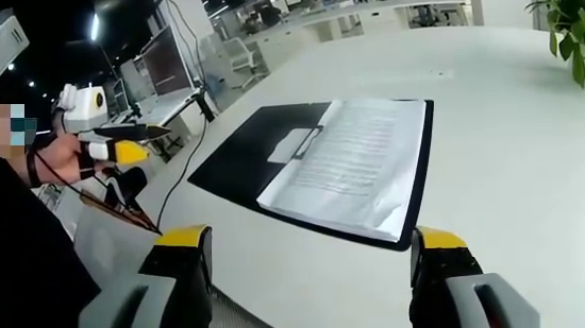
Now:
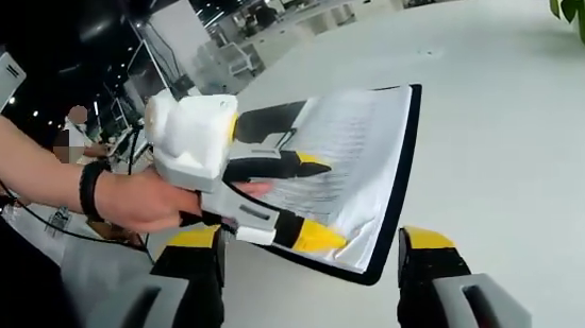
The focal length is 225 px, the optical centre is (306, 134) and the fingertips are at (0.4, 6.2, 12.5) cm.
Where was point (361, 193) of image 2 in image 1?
[391, 183]
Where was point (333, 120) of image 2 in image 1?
[359, 122]
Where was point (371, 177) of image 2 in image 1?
[398, 171]
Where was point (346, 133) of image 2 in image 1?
[372, 133]
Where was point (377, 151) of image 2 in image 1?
[401, 151]
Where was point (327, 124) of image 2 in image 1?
[353, 125]
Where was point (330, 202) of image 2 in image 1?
[365, 186]
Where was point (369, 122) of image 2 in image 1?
[392, 127]
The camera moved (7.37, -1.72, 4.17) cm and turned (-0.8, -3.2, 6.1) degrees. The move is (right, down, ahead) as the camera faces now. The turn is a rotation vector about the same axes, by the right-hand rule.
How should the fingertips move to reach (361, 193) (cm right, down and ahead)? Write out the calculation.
In image 1: (391, 183)
Lens distortion: too large to triangulate
Depth: about 22.4 cm
Right of the camera: about 5.7 cm
Down from the camera: about 6.2 cm
From the fingertips = (right, down, depth) - fingertips = (5.7, 6.2, 22.4) - (0.4, 6.2, 12.5) = (5.3, 0.0, 9.9) cm
Between the fingers? no
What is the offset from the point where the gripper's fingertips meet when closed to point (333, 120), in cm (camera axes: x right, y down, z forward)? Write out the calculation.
In image 1: (359, 122)
Lens distortion: small
Without the rotation = (359, 122) rotated by (0.8, 3.2, -6.1) degrees = (371, 112)
Parallax in x = 371 - 333 = 38 px
Pixels from centre = 371 - 306 = 65 px
Depth = (focal length * move right - pixels from centre * move ahead) / parallax = (225 * 7.37 - 65 * 4.17) / 38 = (1658.25 - 271.05) / 38 = 1387.2 / 38 = 36.5 cm
Right of the camera = (x - centre x) * depth / focal length = (333 - 306) * 36.5 / 225 = 4.4 cm
Down from the camera = (y - centre y) * depth / focal length = (120 - 134) * 36.5 / 225 = -2.3 cm
From the fingertips = (right, down, depth) - fingertips = (4.4, -2.3, 36.5) - (0.4, 6.2, 12.5) = (4.0, -8.5, 24.0) cm
Between the fingers? no
